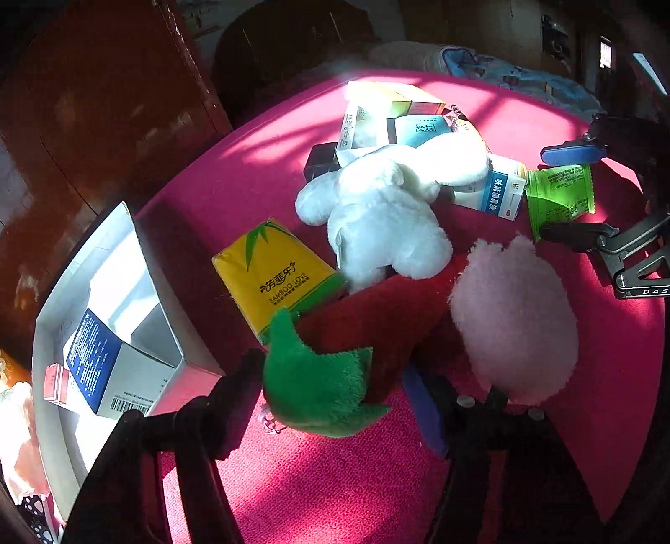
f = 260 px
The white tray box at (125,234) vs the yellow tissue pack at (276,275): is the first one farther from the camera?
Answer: Yes.
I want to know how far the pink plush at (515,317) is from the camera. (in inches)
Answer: About 3.2 inches.
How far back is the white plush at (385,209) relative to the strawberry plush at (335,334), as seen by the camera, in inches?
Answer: About 0.8 inches.
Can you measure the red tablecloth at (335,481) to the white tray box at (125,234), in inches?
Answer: About 14.7 inches.
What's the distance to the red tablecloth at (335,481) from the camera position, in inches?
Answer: About 3.8 inches.
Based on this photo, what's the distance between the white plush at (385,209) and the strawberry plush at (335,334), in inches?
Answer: About 2.3 inches.
